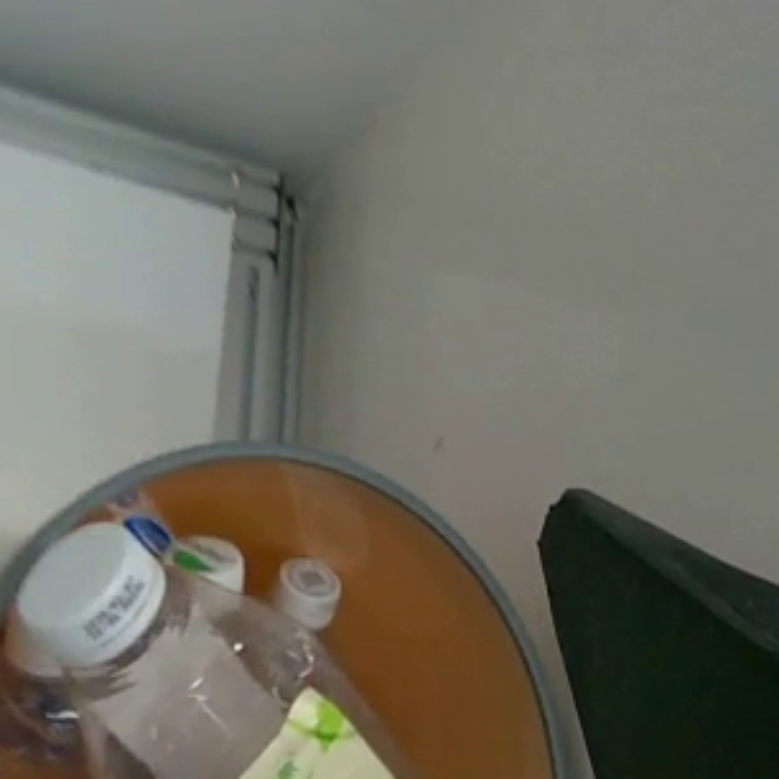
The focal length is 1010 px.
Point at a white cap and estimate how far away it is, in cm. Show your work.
Pixel: (95, 591)
Edges: (40, 646), (141, 545)
Apparent size = sqrt((141 - 40)^2 + (646 - 545)^2) = 143 px
Physical size ≈ 4.0 cm
Distance from the camera = focal length * physical size / apparent size = 1010 * 4.0 / 143 = 28.3 cm
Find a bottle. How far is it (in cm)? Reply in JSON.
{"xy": [235, 752], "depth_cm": 29.8}
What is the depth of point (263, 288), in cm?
73.0
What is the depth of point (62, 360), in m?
0.634
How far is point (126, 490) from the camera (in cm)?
36.2
